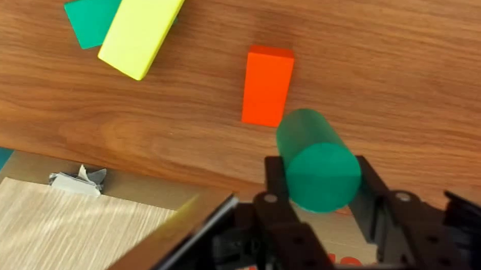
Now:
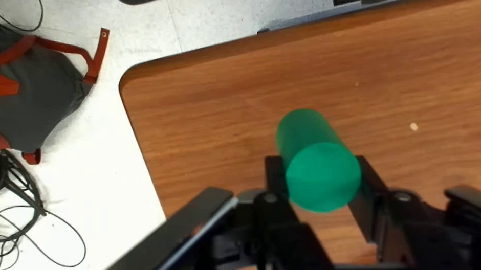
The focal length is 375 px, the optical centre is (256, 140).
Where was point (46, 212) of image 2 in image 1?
out of view
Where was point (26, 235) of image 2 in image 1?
out of view
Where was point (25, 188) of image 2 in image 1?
out of view
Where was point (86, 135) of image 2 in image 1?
out of view
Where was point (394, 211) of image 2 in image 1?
on the gripper
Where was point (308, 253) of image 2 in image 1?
on the gripper
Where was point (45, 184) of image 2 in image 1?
out of view
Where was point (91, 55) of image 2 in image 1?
out of view
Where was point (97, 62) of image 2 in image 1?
out of view
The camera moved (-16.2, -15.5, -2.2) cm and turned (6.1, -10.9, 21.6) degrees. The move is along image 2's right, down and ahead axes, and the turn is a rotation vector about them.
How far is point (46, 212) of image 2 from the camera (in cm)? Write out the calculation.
In image 1: out of view, so can't triangulate
Depth by eye ≈ 132.4 cm
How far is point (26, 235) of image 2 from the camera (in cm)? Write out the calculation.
In image 1: out of view, so can't triangulate
Depth by eye ≈ 137.1 cm
